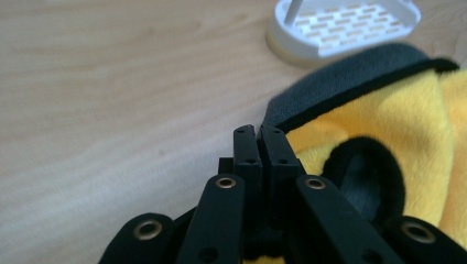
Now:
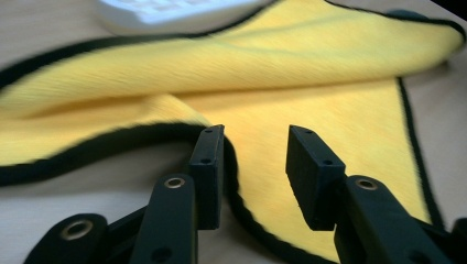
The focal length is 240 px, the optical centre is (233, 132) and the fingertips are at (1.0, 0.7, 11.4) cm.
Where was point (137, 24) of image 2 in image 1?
[312, 57]
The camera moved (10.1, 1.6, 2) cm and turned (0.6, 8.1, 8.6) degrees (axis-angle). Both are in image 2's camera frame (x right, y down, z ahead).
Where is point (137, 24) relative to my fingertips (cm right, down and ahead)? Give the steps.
Same point in image 1: (312, 57)
Lens distortion: small
Corrected for the turn = (312, 57) rotated by (-0.6, -8.1, -8.6) degrees = (264, 54)
Disparity in x = 264 - 137 = 127 px
Pixels from centre = 264 - 233 = 31 px
Depth = (focal length * move right - pixels from centre * move ahead) / disparity = (240 * 10.1 - 31 * 2) / 127 = (2424 - 62) / 127 = 2362 / 127 = 18.6 cm
Right of the camera ≈ -7.6 cm
Down from the camera ≈ -8.4 cm
Offset = (right, down, depth) - fingertips = (-7.6, -8.4, 18.6) - (1.0, 0.7, 11.4) = (-8.6, -9.1, 7.2) cm
Between the fingers? no
